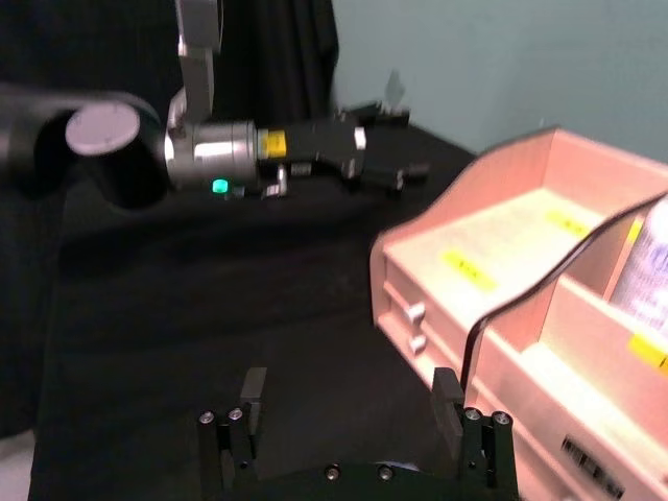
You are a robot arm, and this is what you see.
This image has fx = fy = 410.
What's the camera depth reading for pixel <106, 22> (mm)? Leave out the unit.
749

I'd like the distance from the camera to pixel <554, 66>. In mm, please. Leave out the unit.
477

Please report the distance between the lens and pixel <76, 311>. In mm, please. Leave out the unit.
423

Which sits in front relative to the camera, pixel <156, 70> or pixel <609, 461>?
pixel <609, 461>

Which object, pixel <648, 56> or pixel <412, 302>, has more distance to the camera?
pixel <648, 56>

